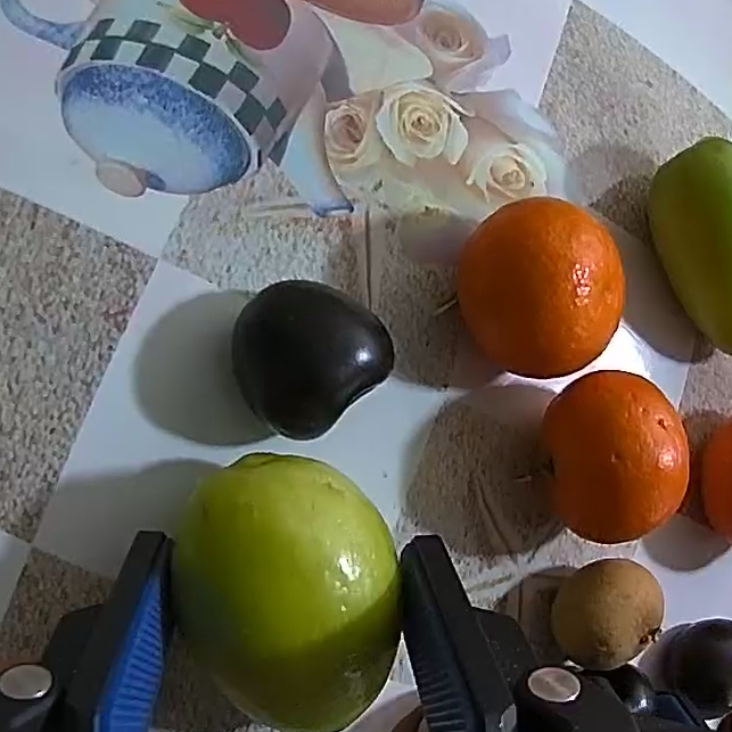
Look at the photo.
> Quick check: width of the dark fruit seen at (310, 348)?
26 mm
> Edge to edge, how wide is the large green fruit seen at (284, 585)?
A. 65 mm
B. 36 mm
C. 20 mm
B
> Find the distance between the large green fruit seen at (284, 585) and the camera.
A. 221 mm
B. 148 mm
C. 100 mm
C
